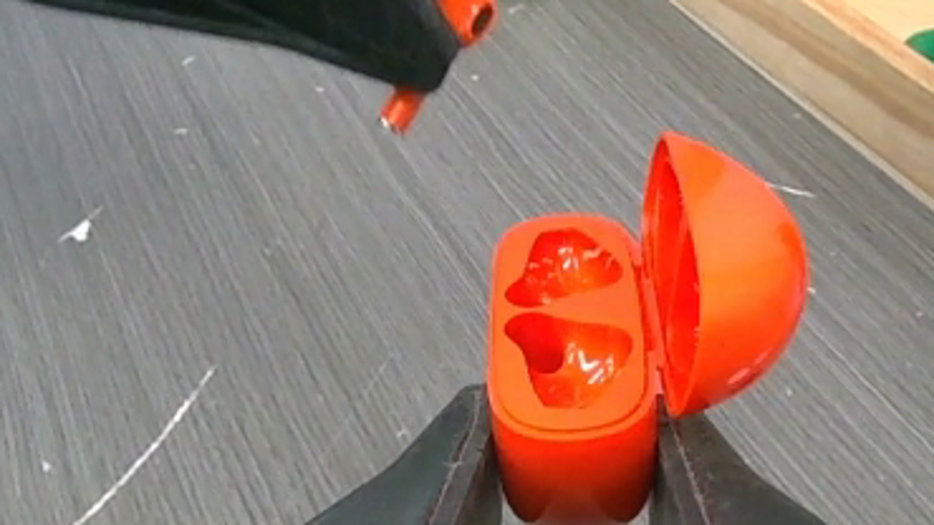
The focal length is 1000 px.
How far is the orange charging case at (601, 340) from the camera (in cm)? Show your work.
Actual size ≈ 4.6 cm
Edge pixels: (497, 456), (753, 173)
Size in the image = √((753 - 497)² + (456 - 173)²) = 382 px
Depth = focal length × actual size / size in the image = 1000 × 4.6 / 382 = 12.0 cm
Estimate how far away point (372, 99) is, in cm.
46.1
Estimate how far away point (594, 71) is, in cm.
48.7
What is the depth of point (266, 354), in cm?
35.3
